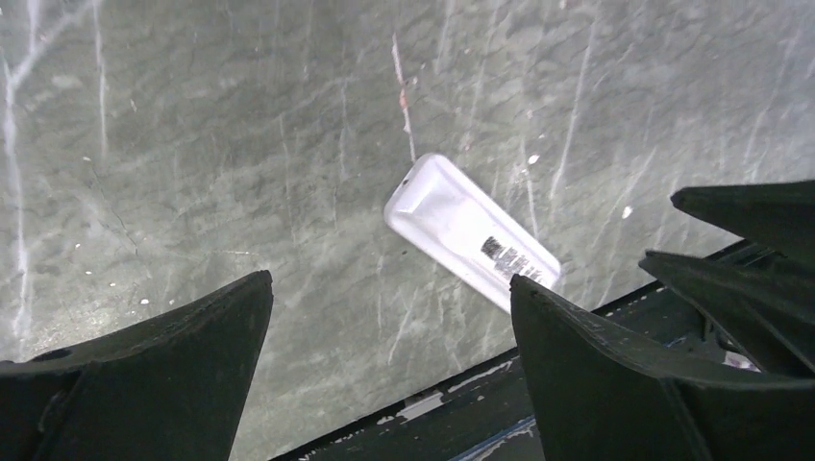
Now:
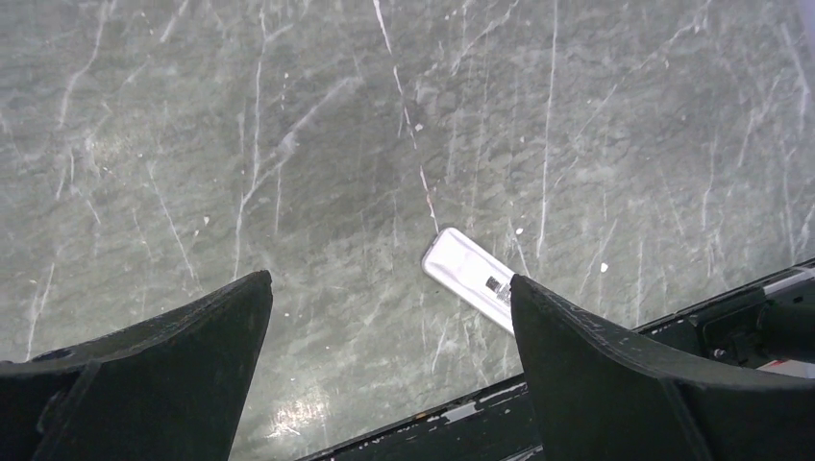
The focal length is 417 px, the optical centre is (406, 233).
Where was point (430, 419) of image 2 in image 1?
[381, 421]
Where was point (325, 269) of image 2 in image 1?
[214, 222]
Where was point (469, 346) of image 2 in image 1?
[442, 325]
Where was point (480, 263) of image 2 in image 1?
[476, 216]
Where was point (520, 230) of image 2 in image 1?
[534, 159]
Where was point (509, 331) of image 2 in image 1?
[498, 307]
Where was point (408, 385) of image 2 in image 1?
[353, 384]
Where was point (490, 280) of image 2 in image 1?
[488, 243]
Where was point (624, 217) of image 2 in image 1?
[666, 143]
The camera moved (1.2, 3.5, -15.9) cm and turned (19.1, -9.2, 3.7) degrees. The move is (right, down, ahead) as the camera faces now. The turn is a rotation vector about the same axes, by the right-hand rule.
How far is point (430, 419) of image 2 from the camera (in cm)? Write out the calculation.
In image 1: (381, 421)
Lens distortion: small
Without the rotation = (381, 421) rotated by (-19.1, 9.2, -3.7) degrees = (472, 628)
Disparity in y = 628 - 419 = 209 px
Pixels from centre = 628 - 233 = 395 px
Depth = (focal length × move down - pixels from centre × move ahead) / disparity = (417 × 3.5 - 395 × (-15.9)) / 209 = (1459.5 - (-6280.5)) / 209 = 7740 / 209 = 37.0 cm
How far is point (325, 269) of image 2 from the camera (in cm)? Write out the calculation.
In image 1: (214, 222)
Lens distortion: small
Without the rotation = (214, 222) rotated by (-19.1, 9.2, -3.7) degrees = (287, 372)
Disparity in y = 372 - 269 = 103 px
Pixels from centre = 372 - 233 = 139 px
Depth = (focal length × move down - pixels from centre × move ahead) / disparity = (417 × 3.5 - 139 × (-15.9)) / 103 = (1459.5 - (-2210.1)) / 103 = 3669.6 / 103 = 35.6 cm
